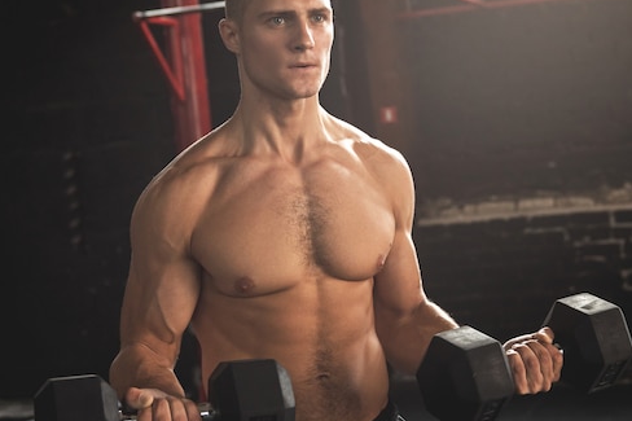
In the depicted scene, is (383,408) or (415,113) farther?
(415,113)

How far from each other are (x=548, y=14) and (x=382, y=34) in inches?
32.5

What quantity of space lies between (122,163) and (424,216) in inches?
65.0

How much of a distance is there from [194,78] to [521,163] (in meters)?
1.75

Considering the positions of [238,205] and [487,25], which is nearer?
[238,205]

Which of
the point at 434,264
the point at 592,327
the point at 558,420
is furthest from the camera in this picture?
the point at 434,264

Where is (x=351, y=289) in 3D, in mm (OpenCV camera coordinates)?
(59, 130, 2011)

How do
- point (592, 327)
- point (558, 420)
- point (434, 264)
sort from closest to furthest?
point (592, 327), point (558, 420), point (434, 264)

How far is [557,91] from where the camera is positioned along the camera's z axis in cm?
599

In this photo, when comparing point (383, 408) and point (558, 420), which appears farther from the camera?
point (558, 420)

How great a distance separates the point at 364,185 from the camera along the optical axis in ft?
6.62

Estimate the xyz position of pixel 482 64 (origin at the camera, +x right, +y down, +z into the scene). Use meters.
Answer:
(0.83, -0.73, 6.08)

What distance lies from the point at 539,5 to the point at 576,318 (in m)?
4.26

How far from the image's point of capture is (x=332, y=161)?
2023mm

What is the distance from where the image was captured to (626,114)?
5898 millimetres

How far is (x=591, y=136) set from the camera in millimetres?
5955

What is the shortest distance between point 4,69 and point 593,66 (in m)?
3.16

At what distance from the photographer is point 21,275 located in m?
6.82

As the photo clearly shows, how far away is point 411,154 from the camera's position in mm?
6243

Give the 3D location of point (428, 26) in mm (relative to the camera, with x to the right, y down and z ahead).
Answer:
(564, -926, 6143)

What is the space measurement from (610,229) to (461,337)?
4300 millimetres

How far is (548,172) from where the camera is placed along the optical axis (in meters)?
6.04

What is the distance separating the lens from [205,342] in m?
2.00
